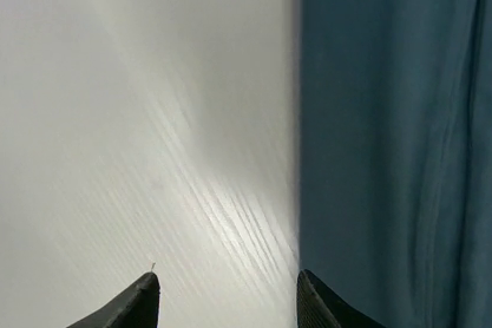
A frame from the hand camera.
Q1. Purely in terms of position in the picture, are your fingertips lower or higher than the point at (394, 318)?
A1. higher

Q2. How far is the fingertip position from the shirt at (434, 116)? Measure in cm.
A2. 17 cm

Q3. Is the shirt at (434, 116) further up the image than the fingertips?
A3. yes

